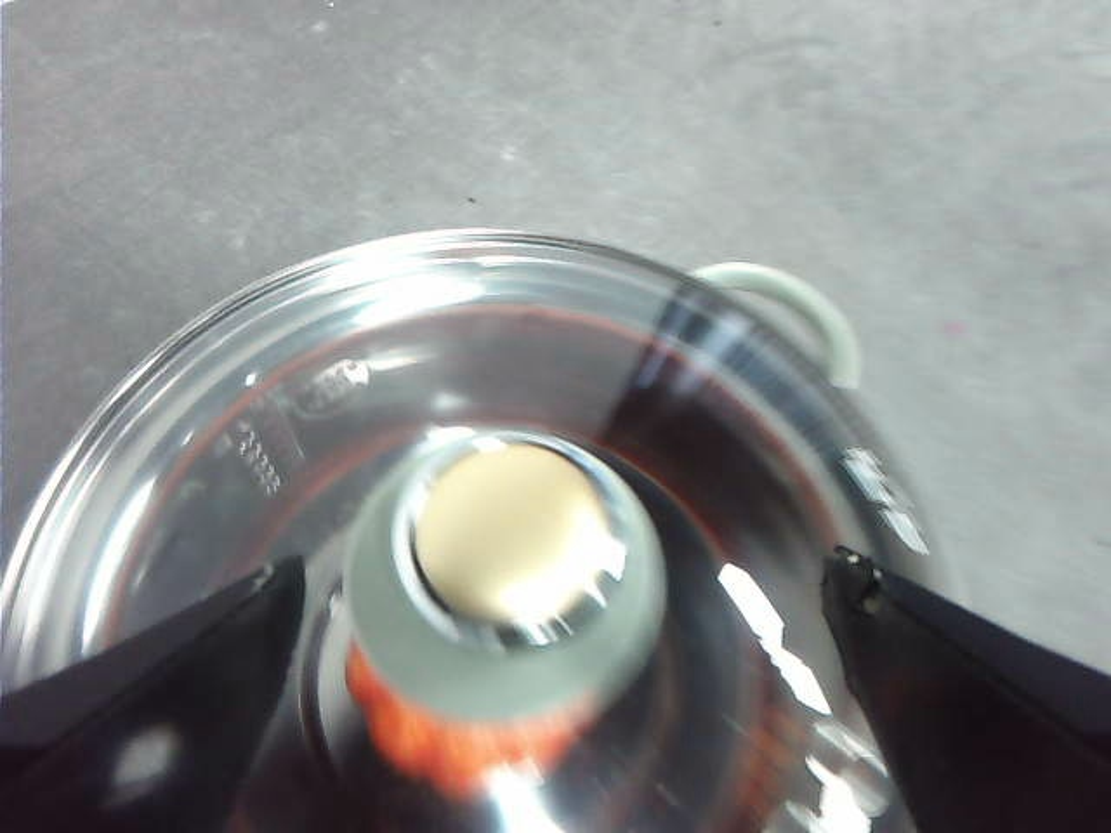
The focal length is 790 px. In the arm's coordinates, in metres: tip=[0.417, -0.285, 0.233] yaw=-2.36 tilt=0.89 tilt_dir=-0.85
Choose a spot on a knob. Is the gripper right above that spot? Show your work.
Knob: pixel (512, 540)
Spot straight below the gripper: (557, 624)
Gap right in the image ≈ -0.009 m
Gap up in the image ≈ 0.016 m
Image right, in the arm's axes = (cos(yaw), sin(yaw)) = (cos(-2.36), sin(-2.36)) = (-0.710, -0.704)
Image up, in the arm's axes = (-sin(yaw), cos(yaw)) = (0.704, -0.710)
Move = gap right · image right + gap up · image up = -0.009 · (-0.710, -0.704) + 0.016 · (0.704, -0.710) = (0.018, -0.005) m
Goal = tip + move = (0.417, -0.285) + (0.018, -0.005) = (0.435, -0.290) m
Length of the move = √(0.018² + (-0.005)²) = 0.019 m
Lined up (within 0.02 m)? 0.019 < 0.02, so yes
